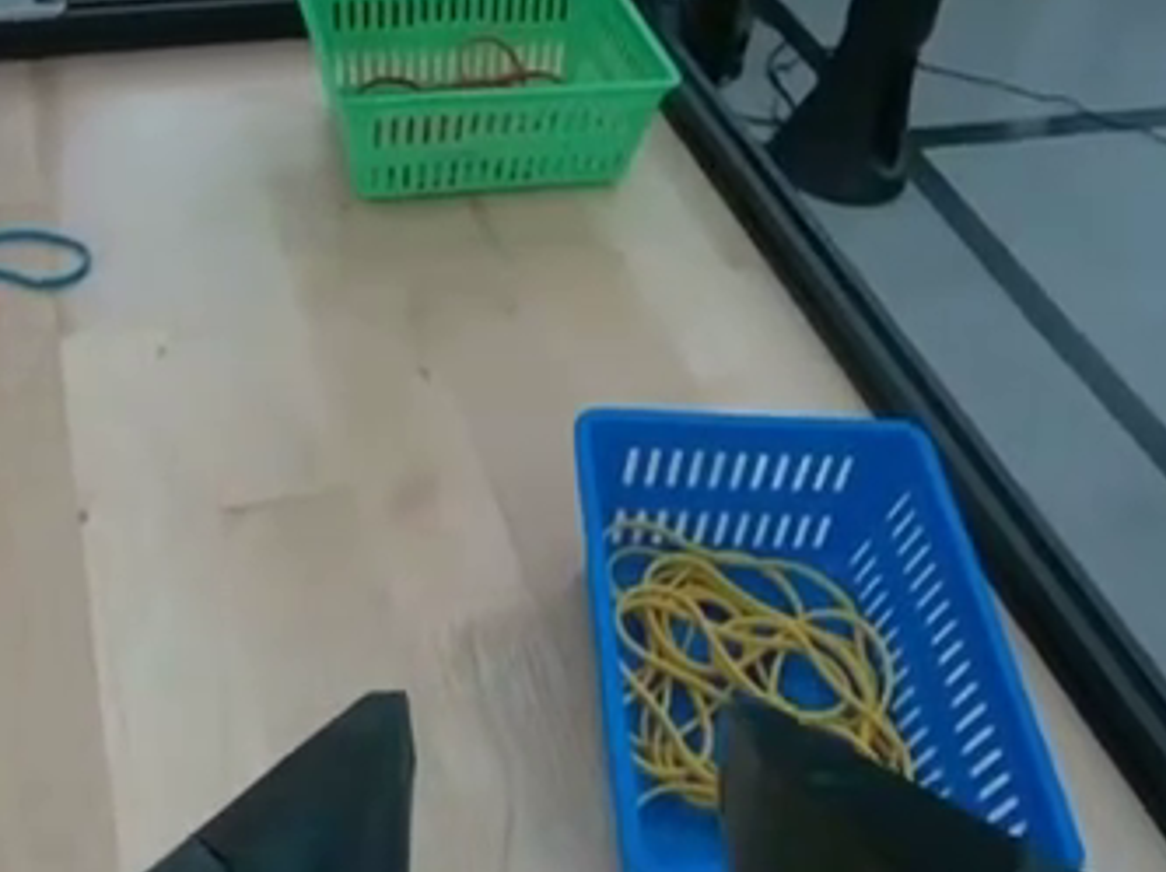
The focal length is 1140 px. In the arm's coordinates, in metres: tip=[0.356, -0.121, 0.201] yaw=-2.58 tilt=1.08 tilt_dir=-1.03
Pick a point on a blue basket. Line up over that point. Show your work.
Blue basket: at (817, 492)
Going straight down, the gripper lands: below the image
Offset right in the image ≈ 0.113 m
Offset up in the image ≈ 0.204 m
Image right, in the arm's axes = (cos(yaw), sin(yaw)) = (cos(-2.58), sin(-2.58)) = (-0.846, -0.533)
Image up, in the arm's axes = (-sin(yaw), cos(yaw)) = (0.533, -0.846)
Move = offset right × image right + offset up × image up = 0.113 × (-0.846, -0.533) + 0.204 × (0.533, -0.846) = (0.013, -0.233) m
Target = tip + move = (0.356, -0.121) + (0.013, -0.233) = (0.369, -0.354) m
Distance to move = √(0.013² + (-0.233)²) = 0.233 m
Lined up already (within 0.02 m)? 0.233 ≥ 0.02, so no
